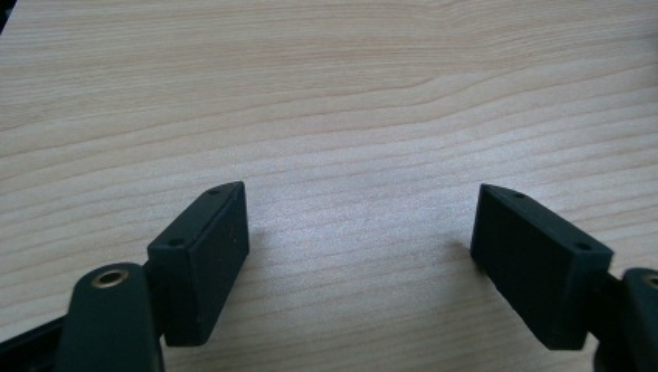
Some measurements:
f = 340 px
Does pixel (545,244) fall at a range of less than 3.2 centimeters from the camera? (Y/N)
N
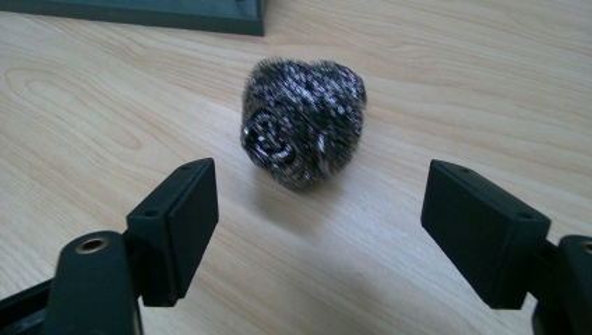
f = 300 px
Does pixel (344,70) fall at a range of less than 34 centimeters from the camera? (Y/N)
Y
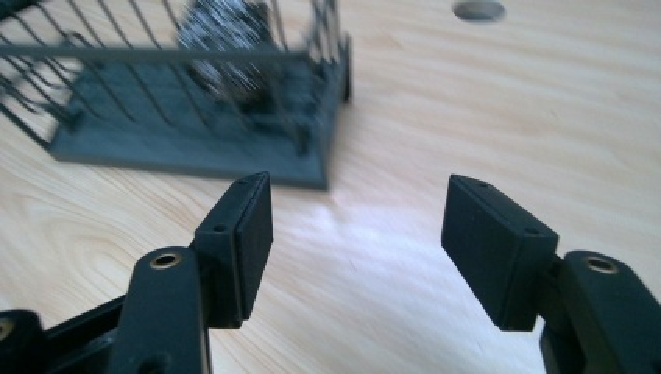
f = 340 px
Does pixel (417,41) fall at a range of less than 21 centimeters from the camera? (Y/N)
N
